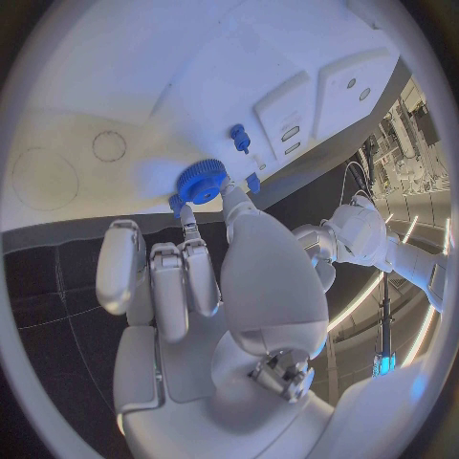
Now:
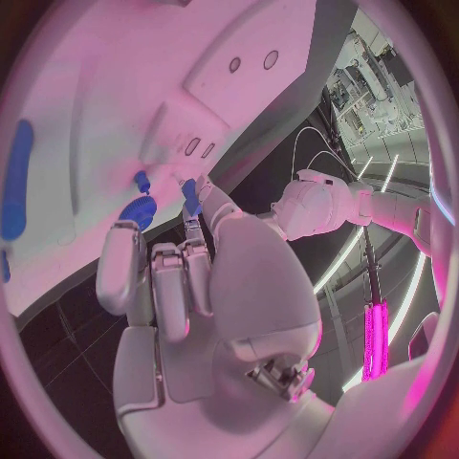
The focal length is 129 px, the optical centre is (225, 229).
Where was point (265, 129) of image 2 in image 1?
[323, 155]
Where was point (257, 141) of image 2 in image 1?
[312, 164]
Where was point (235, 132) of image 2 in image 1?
[311, 144]
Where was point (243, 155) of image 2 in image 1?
[296, 173]
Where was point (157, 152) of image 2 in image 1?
[274, 114]
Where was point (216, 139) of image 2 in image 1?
[304, 140]
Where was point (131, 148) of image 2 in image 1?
[260, 87]
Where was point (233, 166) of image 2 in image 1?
[284, 181]
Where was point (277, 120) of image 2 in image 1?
[333, 151]
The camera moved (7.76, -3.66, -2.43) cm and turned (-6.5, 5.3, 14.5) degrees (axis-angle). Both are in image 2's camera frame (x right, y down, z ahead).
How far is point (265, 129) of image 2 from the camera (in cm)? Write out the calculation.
In image 1: (323, 155)
Lens distortion: too large to triangulate
Estimated depth ≈ 27.1 cm
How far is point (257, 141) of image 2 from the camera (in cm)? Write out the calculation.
In image 1: (312, 164)
Lens distortion: too large to triangulate
Estimated depth ≈ 30.6 cm
